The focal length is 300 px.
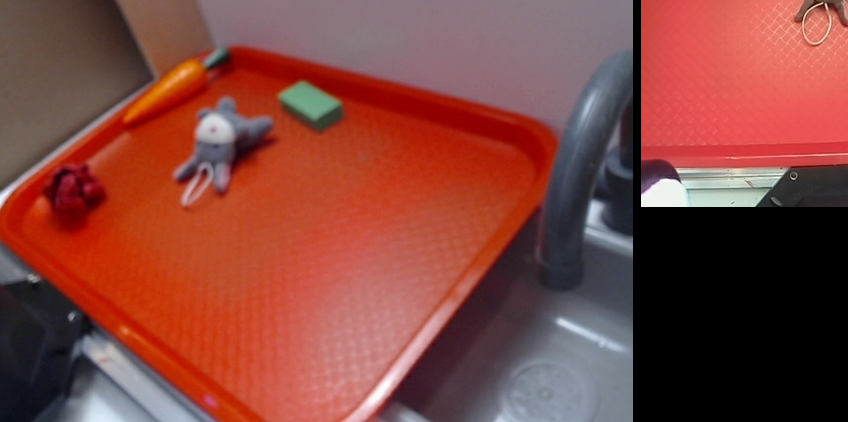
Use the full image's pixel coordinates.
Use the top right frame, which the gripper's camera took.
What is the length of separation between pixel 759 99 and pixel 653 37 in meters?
0.13

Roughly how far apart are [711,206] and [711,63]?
0.14 m

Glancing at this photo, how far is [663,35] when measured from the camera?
1.003 ft

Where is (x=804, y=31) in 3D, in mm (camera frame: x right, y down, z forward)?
(58, -70, 281)

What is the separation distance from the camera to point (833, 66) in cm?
27.7

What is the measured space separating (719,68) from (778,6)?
85mm

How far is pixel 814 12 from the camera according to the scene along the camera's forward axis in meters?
0.28

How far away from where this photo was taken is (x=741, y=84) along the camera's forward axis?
0.29 metres

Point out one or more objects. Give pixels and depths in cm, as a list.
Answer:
- tray (694, 58): 30.0 cm

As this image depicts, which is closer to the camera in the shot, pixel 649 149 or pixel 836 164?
pixel 836 164

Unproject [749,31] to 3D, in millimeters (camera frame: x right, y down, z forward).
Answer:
(4, -71, 291)

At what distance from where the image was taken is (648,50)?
1.012 ft

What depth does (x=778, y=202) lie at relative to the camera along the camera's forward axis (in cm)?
26.4

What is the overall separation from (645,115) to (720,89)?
0.262 feet

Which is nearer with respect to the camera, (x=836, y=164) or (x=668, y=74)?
(x=836, y=164)

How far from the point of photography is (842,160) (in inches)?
10.36

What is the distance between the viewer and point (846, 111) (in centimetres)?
27.6
